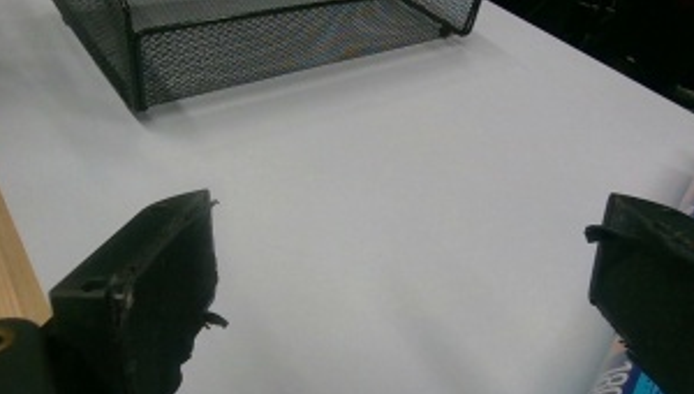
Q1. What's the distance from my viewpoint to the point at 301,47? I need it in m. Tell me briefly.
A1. It's roughly 0.358 m from the lens.

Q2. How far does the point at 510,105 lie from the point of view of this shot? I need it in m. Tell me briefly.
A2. About 0.400 m.

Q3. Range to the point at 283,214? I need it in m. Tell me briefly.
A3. It's 0.273 m away.

